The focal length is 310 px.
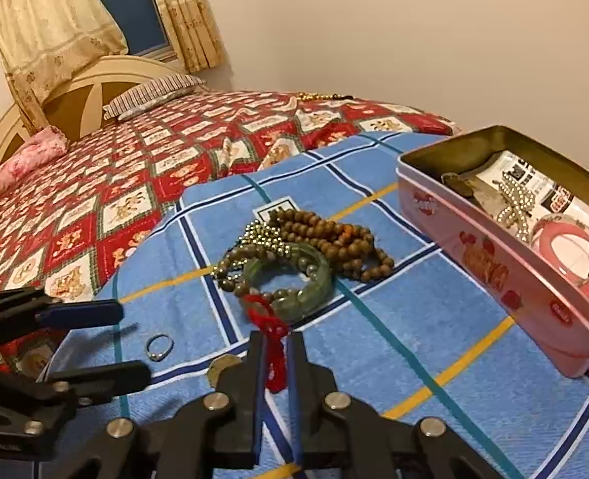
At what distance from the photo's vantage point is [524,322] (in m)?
0.14

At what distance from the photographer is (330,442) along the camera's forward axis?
6.3cm

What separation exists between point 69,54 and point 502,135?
2.19m

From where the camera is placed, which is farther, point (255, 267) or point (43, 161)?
point (43, 161)

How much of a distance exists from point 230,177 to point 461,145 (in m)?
0.23

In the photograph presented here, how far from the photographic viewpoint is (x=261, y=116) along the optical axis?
59.2cm

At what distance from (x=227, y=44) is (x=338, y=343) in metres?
2.37

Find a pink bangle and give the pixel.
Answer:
(577, 261)

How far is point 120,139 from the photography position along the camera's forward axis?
950 mm

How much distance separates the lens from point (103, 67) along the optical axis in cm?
149.8

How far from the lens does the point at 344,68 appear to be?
162.6 centimetres

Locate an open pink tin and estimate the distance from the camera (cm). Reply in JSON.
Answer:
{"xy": [483, 266], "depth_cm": 16.5}

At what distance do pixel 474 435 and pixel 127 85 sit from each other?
2.19 meters

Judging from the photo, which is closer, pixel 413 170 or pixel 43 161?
pixel 413 170

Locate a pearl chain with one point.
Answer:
(513, 208)

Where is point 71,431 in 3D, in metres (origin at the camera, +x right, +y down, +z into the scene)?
(-0.132, 0.113, 0.123)

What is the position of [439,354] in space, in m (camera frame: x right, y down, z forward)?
(0.077, 0.058, 0.142)

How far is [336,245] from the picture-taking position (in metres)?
0.20

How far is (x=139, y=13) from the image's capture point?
4.972 feet
